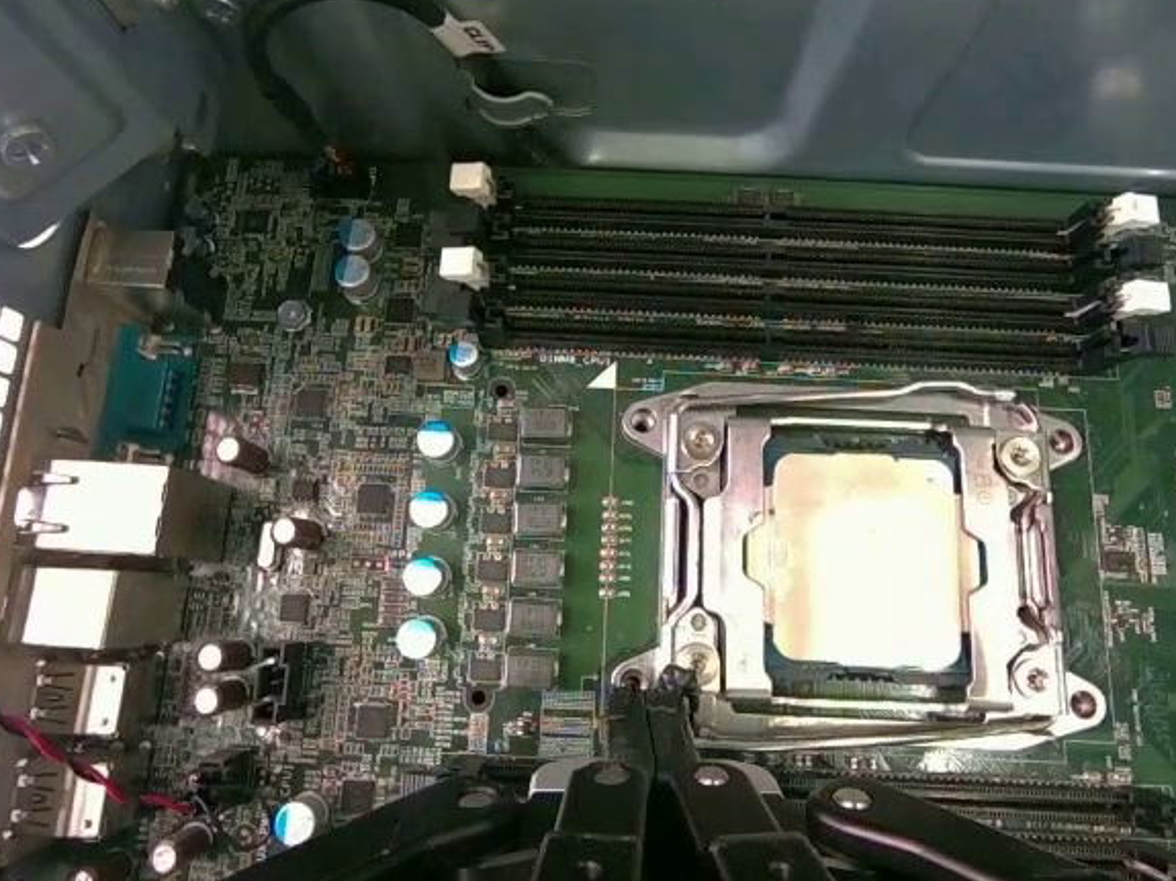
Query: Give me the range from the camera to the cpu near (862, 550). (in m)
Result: Depth: 0.169 metres.
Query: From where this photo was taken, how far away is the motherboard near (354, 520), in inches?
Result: I'd say 7.0 inches.
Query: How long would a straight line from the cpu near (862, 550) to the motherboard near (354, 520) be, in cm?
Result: About 10.9 centimetres, straight-line.
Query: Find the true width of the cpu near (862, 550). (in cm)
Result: Approximately 4.4 centimetres.
